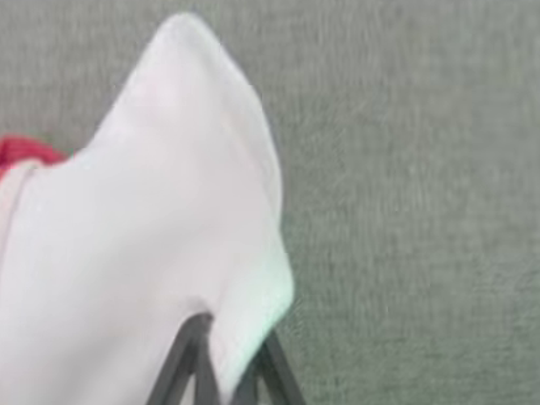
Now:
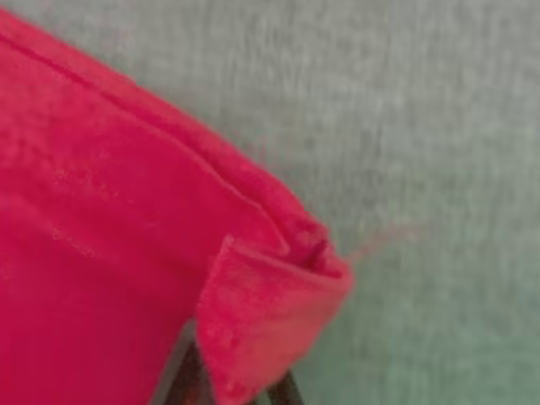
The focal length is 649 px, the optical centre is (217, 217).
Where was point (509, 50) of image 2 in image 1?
out of view
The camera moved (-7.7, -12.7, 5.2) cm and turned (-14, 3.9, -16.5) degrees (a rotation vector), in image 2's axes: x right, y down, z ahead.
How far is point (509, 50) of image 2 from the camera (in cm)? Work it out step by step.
Match in image 1: out of view, so can't triangulate
Depth by eye ≈ 13.8 cm
